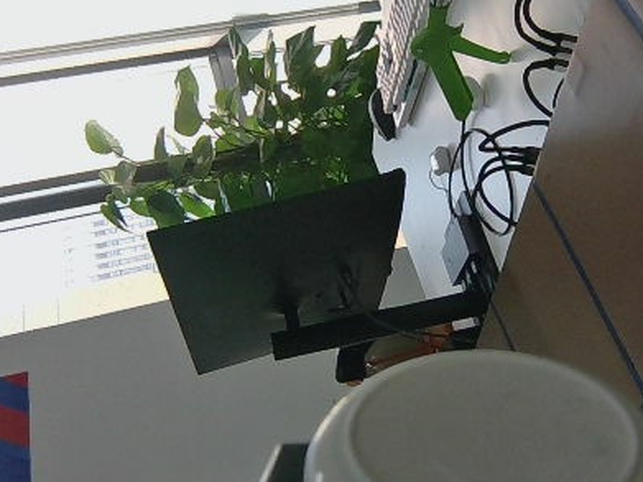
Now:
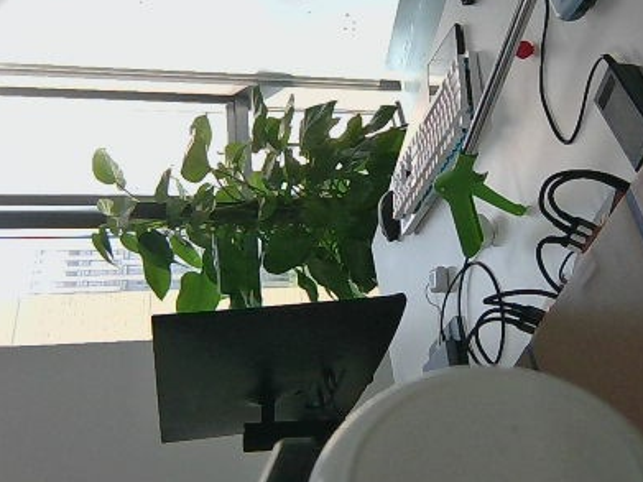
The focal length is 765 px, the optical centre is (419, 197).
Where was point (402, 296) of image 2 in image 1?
[400, 172]
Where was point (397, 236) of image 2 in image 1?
[393, 132]
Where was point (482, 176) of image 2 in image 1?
[458, 29]
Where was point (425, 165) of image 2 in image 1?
[404, 45]
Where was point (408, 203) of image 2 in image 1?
[396, 90]
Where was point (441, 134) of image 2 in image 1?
[413, 5]
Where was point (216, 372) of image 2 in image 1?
[230, 285]
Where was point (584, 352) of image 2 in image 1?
[588, 164]
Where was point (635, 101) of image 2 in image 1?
out of view
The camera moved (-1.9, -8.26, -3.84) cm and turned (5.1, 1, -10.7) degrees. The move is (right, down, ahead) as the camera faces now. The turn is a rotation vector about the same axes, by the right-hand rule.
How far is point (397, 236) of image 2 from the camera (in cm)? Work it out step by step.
Match in image 1: (393, 132)
Lens distortion: small
Without the rotation = (393, 132) rotated by (-5.1, -1, 10.7) degrees = (386, 195)
Shift in y = 195 - 236 = -41 px
Pixels from centre = 195 - 197 = -2 px
Depth = (focal length · move down - pixels from centre · move ahead) / shift = (765 · (-8.26) - (-2) · (-3.84)) / (-41) = (-6318.9 - 7.68) / (-41) = -6326.58 / (-41) = 154.3 cm
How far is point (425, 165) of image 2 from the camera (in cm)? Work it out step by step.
Match in image 1: (404, 45)
Lens distortion: small
Without the rotation = (404, 45) rotated by (-5.1, -1, 10.7) degrees = (413, 113)
Shift in y = 113 - 165 = -52 px
Pixels from centre = 113 - 197 = -84 px
Depth = (focal length · move down - pixels from centre · move ahead) / shift = (765 · (-8.26) - (-84) · (-3.84)) / (-52) = (-6318.9 - 322.56) / (-52) = -6641.46 / (-52) = 127.7 cm
